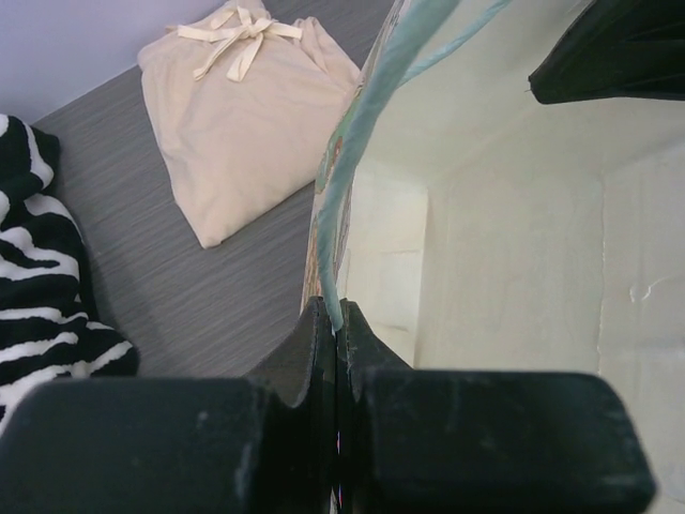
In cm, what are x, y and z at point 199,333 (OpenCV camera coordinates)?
(-15.6, 8.1, 45.6)

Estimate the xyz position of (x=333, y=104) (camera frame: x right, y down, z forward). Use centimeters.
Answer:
(-1.2, -17.7, 48.0)

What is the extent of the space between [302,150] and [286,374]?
415 millimetres

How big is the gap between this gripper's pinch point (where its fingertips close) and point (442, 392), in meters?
0.116

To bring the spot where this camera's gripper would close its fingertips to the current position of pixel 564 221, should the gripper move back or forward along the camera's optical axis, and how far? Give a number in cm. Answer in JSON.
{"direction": "forward", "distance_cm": 8.9}

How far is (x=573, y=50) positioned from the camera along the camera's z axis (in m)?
0.134

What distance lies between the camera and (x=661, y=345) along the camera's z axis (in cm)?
20.7

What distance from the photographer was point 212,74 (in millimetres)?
501

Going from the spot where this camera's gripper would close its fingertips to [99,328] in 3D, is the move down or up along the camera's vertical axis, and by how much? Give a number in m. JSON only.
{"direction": "down", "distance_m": 0.054}

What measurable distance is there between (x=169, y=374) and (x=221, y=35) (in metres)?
0.405

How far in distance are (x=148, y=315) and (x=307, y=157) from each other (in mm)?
251

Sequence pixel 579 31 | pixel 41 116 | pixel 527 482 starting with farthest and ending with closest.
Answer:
pixel 41 116 → pixel 579 31 → pixel 527 482

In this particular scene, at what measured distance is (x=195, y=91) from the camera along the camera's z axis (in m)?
0.504

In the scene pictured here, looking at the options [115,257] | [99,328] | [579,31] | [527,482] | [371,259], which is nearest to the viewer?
[527,482]

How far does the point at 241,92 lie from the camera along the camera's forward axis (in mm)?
486

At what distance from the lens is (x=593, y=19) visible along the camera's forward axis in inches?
4.84

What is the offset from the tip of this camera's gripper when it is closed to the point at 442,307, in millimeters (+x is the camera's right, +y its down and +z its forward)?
(85, 22, 199)

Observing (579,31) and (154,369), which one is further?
(154,369)

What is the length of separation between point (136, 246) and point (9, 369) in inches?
7.51

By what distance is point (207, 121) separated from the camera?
48.3 centimetres

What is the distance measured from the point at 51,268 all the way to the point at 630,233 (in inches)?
18.98

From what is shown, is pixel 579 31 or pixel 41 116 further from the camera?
pixel 41 116

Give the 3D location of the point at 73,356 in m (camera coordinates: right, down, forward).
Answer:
(-0.244, 0.087, 0.375)

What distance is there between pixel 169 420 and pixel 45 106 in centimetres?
67.5

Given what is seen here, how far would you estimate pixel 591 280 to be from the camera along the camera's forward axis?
229 millimetres

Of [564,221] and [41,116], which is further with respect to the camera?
[41,116]

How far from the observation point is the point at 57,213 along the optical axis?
486 mm
